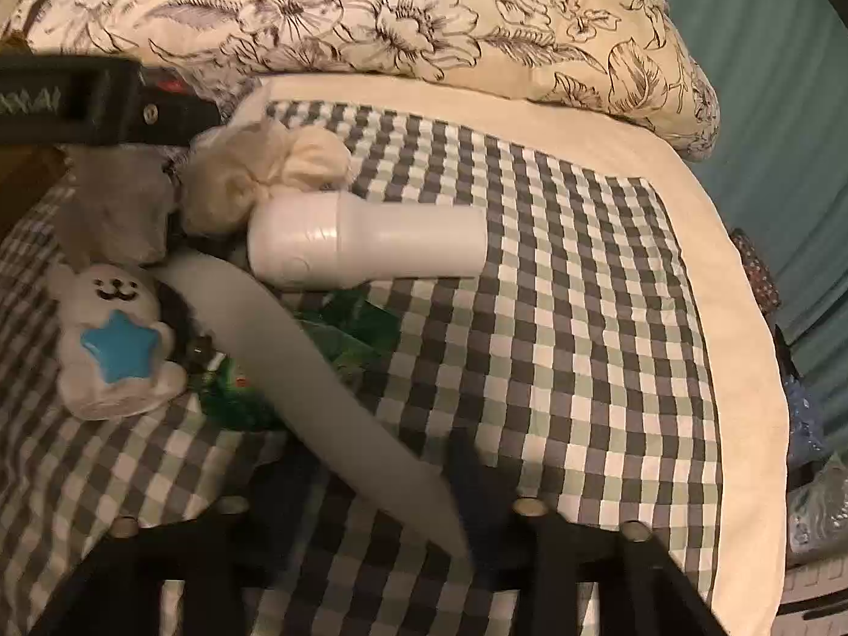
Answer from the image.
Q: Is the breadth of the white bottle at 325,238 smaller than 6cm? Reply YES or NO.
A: YES
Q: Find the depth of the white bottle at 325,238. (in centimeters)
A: 14.1
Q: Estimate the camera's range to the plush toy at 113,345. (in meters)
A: 0.104
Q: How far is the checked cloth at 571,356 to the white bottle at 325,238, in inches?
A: 4.5
